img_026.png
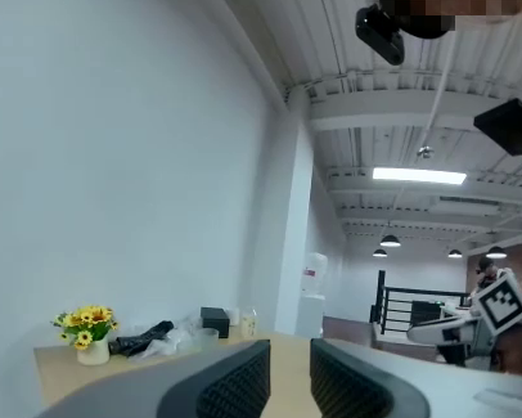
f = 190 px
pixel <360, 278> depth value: 4.12 meters
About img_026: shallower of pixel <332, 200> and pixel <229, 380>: pixel <229, 380>
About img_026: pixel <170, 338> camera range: 0.62 meters
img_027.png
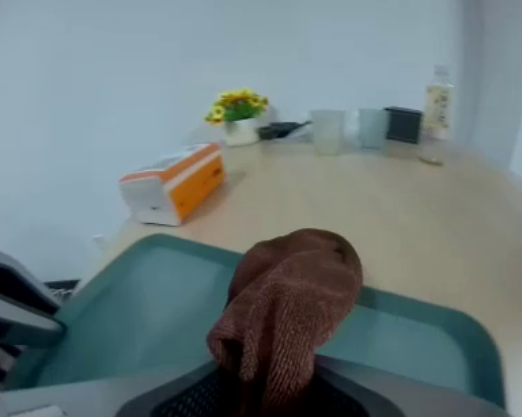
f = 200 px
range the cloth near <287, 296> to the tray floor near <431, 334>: 0.12 meters
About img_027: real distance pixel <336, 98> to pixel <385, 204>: 0.64 meters
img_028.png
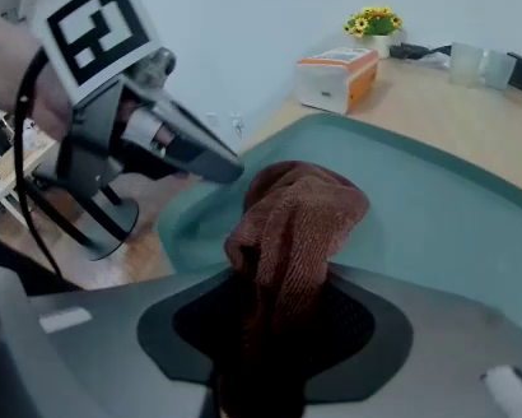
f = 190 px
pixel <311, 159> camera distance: 0.20 meters
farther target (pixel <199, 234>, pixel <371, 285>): pixel <199, 234>
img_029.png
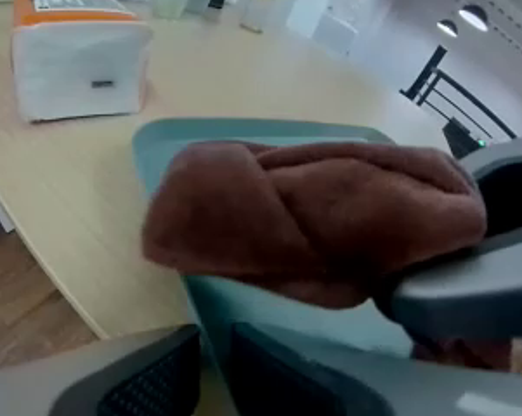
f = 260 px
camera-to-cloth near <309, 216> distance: 0.09 meters
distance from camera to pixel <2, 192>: 0.10 meters
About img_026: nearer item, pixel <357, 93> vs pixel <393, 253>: pixel <357, 93>
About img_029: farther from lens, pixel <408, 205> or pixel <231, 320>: pixel <231, 320>
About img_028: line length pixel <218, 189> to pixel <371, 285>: 0.16 meters
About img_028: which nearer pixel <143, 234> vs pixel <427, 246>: pixel <427, 246>
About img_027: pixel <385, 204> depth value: 0.26 meters
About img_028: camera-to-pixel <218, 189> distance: 0.19 meters
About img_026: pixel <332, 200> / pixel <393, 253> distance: 2.07 meters
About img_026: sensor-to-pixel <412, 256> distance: 3.76 meters
